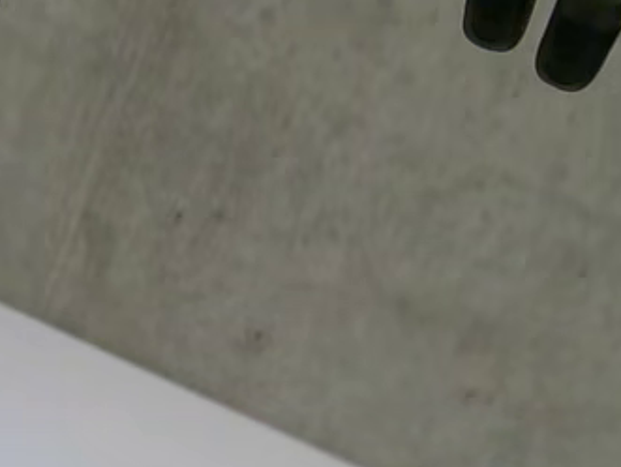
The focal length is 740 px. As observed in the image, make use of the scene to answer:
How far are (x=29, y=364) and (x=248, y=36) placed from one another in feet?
1.15

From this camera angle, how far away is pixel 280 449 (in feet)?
2.21

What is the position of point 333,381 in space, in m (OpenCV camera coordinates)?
(0.021, 0.139, 0.697)

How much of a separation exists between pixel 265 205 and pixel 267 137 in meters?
0.06

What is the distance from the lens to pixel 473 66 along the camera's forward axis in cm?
64.6

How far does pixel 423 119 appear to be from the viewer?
2.158ft

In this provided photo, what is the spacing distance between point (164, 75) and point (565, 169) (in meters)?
0.37

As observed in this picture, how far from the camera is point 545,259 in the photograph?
658 mm

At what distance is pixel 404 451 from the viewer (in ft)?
2.28

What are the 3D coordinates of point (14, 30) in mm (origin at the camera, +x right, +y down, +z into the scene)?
(-284, -194, 696)

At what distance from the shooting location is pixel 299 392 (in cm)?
70.2

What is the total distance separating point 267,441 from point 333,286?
0.15 meters

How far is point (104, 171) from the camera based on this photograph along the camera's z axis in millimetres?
701

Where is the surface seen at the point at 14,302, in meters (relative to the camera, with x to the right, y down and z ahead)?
(-0.297, 0.070, 0.727)

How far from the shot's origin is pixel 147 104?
2.256 feet

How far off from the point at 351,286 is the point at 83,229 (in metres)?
0.27

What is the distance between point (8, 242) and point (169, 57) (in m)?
0.25

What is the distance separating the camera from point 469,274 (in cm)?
66.9
